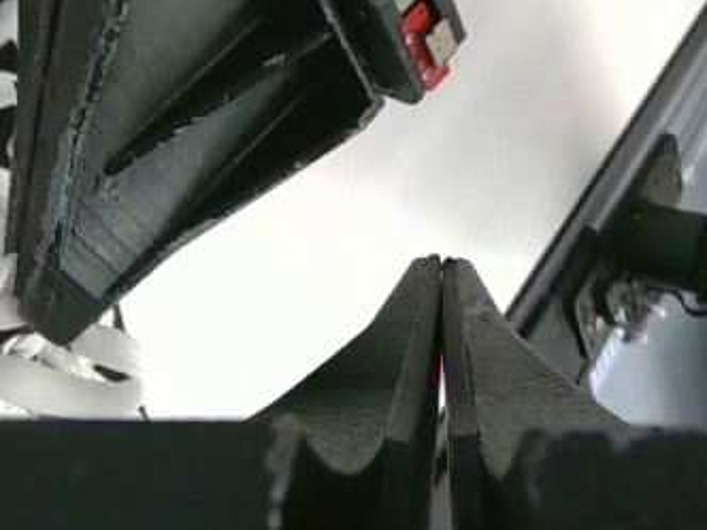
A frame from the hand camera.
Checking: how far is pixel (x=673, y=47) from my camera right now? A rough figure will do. 66 cm.
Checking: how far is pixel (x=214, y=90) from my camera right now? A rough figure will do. 16 cm.
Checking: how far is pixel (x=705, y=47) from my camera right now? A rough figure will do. 70 cm.
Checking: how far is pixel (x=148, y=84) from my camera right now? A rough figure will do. 15 cm.
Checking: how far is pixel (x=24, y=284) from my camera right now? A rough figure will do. 16 cm.
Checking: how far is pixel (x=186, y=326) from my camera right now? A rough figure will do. 34 cm.
